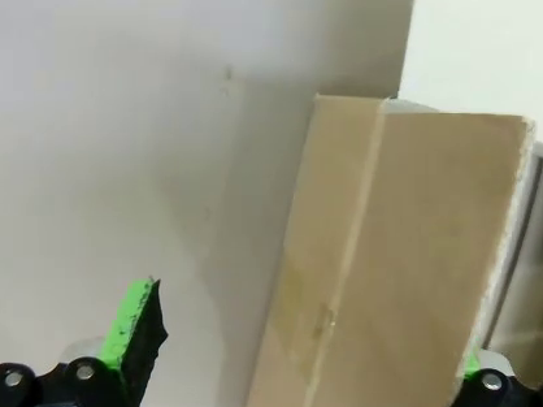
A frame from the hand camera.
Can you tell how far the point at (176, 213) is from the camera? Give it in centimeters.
It's roughly 30.3 centimeters from the lens.
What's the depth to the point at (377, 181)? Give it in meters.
About 0.208 meters from the camera.
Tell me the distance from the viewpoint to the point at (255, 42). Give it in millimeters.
Somewhere near 292 millimeters.
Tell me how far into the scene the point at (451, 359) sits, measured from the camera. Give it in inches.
Its depth is about 4.7 inches.
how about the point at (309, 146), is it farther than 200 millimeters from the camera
Yes
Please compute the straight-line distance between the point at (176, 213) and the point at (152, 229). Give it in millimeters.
About 19 millimeters apart.
